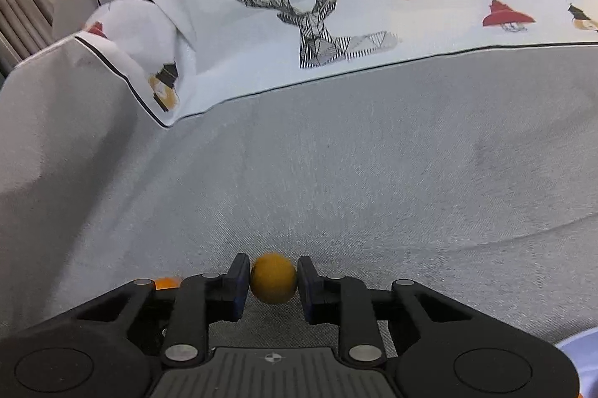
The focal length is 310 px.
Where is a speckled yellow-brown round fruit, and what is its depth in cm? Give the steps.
Location: (273, 271)
Endpoints: (273, 253), (273, 304)
Size in pixels = 304 - 253 = 51 px
True size ≈ 2.2 cm
Distance = focal length · true size / size in pixels = 310 · 2.2 / 51 = 13.4 cm
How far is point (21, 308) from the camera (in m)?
0.181
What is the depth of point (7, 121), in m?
0.207
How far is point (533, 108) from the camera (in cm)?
18.3
